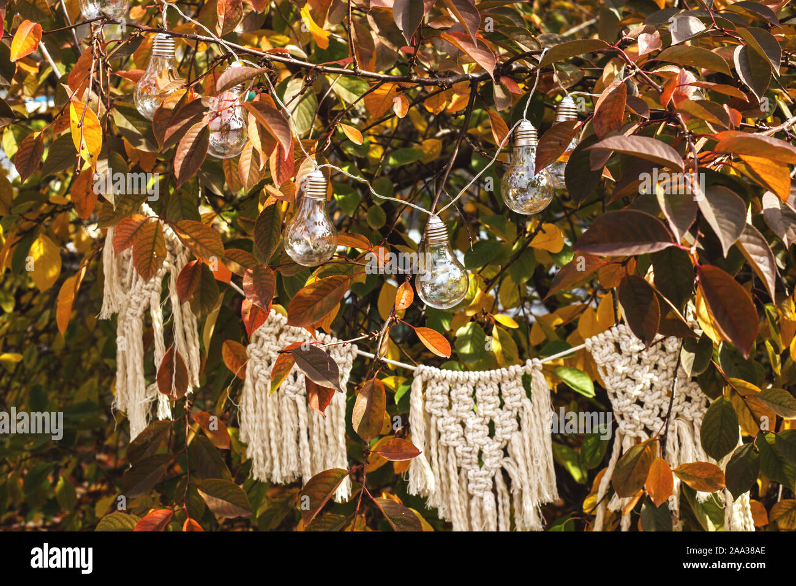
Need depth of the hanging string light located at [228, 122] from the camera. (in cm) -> 88.8 cm
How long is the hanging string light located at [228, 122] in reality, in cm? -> 9.5 cm
